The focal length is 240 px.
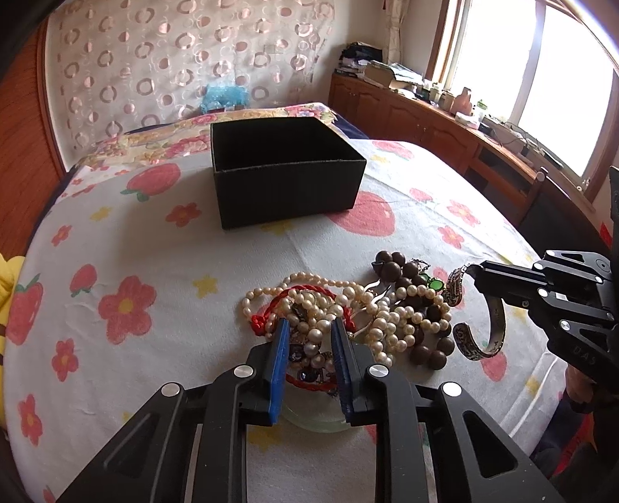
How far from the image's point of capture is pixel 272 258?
7.17 inches

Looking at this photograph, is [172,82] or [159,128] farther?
[172,82]

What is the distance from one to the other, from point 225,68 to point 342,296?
2.069 m

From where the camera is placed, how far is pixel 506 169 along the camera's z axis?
892mm

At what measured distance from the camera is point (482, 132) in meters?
1.076

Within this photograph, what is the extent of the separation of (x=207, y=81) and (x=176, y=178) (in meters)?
1.840

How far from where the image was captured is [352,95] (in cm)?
169.1

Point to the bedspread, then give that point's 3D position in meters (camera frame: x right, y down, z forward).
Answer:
(154,241), at (-0.134, -0.010, 0.178)

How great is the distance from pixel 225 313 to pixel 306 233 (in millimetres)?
96

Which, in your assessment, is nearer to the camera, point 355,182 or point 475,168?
point 355,182

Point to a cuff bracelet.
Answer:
(485, 332)

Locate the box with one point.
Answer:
(286, 171)

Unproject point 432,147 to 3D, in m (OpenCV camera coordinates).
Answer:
(0.738, -0.638, 1.236)

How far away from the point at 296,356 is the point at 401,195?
232 millimetres

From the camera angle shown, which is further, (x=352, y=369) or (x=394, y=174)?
(x=394, y=174)

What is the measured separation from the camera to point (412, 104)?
48.73 inches

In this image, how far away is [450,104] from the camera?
48.02 inches

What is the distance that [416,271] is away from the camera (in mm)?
178

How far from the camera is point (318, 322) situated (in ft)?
0.394

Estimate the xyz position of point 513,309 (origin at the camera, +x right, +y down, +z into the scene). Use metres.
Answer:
(0.208, 0.055, 0.175)
